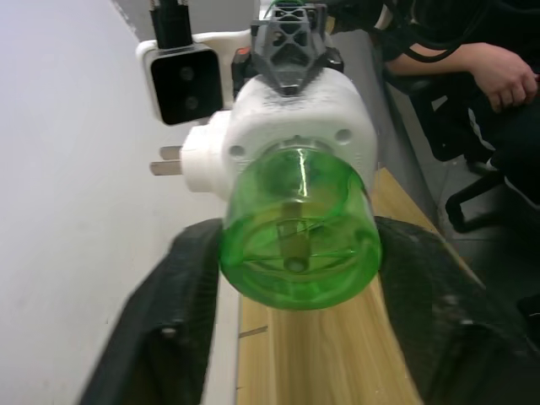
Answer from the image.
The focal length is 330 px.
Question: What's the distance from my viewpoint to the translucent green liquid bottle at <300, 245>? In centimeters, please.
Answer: 8.8 centimeters.

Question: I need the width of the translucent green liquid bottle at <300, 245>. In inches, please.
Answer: 1.6 inches.

